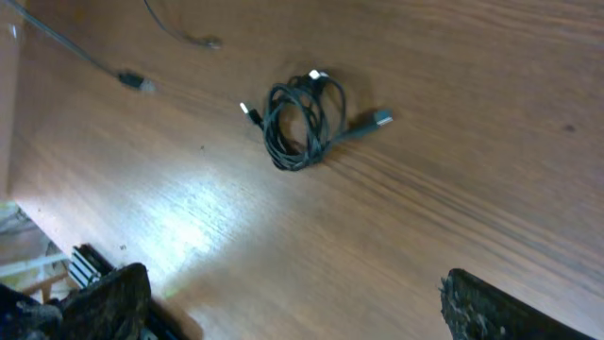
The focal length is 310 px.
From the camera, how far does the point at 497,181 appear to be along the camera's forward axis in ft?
0.819

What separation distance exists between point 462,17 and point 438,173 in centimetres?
13.3

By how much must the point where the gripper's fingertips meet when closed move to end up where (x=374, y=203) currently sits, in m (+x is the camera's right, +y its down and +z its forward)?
(0.074, -0.001, 0.206)

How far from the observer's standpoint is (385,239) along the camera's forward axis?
298mm

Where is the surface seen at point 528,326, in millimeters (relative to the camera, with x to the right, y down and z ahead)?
(47, 32, 62)

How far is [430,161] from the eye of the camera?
274mm

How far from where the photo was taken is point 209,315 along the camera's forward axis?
421 millimetres

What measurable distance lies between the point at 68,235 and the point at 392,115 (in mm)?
654

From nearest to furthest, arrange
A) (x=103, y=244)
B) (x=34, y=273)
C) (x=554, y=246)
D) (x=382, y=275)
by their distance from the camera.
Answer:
(x=554, y=246) → (x=382, y=275) → (x=103, y=244) → (x=34, y=273)

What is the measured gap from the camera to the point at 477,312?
0.255 ft

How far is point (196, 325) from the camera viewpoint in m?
0.435

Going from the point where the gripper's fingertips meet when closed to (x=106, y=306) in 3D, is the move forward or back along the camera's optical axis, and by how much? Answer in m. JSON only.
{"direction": "back", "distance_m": 0.021}

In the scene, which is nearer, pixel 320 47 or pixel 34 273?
pixel 320 47

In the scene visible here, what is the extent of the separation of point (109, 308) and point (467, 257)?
272 millimetres

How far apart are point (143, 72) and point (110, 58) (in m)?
0.093

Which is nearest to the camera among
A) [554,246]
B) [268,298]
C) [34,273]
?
[554,246]

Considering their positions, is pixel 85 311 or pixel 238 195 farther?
pixel 238 195

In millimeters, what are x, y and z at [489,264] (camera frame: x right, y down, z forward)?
(160, 80, 256)

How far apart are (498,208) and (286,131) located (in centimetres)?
21.6

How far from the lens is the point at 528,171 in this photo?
239 mm

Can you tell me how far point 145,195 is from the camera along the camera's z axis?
47.6 centimetres

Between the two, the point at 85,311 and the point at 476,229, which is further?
the point at 476,229

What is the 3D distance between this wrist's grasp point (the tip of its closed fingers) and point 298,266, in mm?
263

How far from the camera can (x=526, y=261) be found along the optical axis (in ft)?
0.796

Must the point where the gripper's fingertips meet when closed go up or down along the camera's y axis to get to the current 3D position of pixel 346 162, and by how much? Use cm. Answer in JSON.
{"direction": "up", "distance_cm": 4.2}

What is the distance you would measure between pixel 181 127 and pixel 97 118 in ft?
0.708

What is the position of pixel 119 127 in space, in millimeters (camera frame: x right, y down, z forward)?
(-296, -70, 502)
